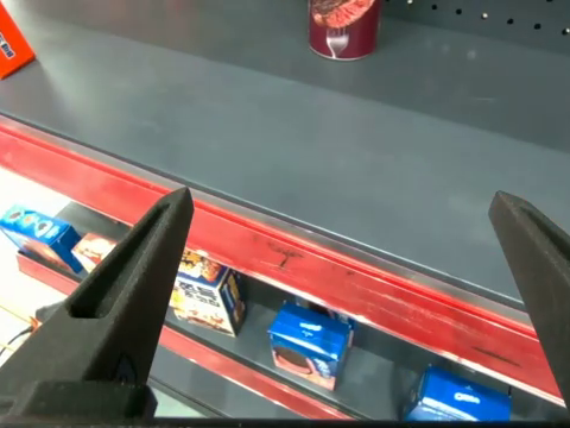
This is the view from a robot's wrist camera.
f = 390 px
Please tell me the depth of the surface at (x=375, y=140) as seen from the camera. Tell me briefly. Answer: The z-distance from the camera to the surface at (x=375, y=140) is 0.301 m.
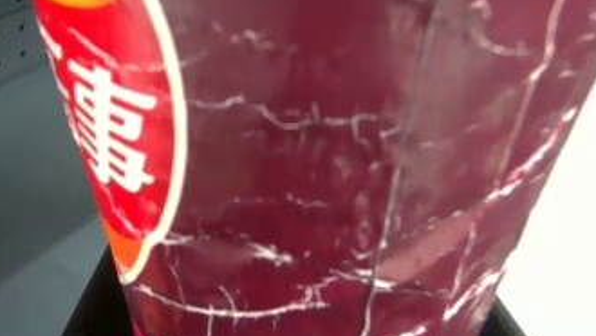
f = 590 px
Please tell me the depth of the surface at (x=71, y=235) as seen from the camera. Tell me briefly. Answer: The z-distance from the camera to the surface at (x=71, y=235) is 0.355 m.
